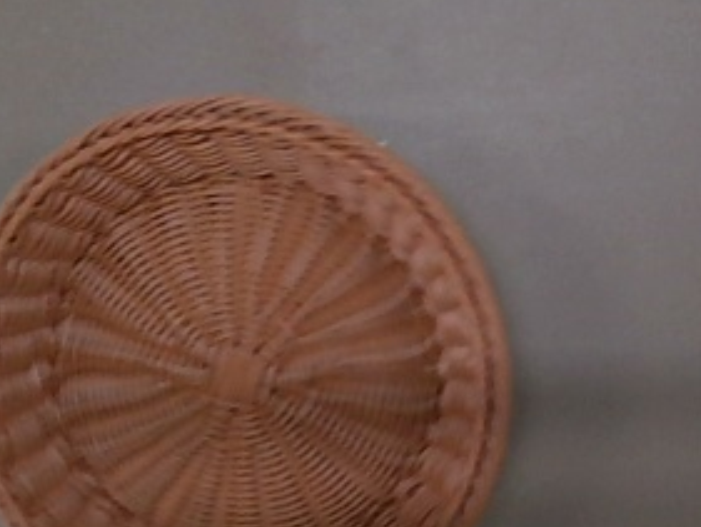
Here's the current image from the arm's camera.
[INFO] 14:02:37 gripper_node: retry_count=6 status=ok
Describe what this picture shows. A round, reddish-brown wicker basket is seen from above on a plain grey surface, with its left and bottom edges cut off by the frame.
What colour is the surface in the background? The background surface is grey.
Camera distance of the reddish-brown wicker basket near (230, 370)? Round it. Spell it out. Fifty-four centimetres.
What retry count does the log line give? 6 retries
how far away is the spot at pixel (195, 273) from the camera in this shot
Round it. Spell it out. Fifty-four centimetres.
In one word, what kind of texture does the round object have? Woven
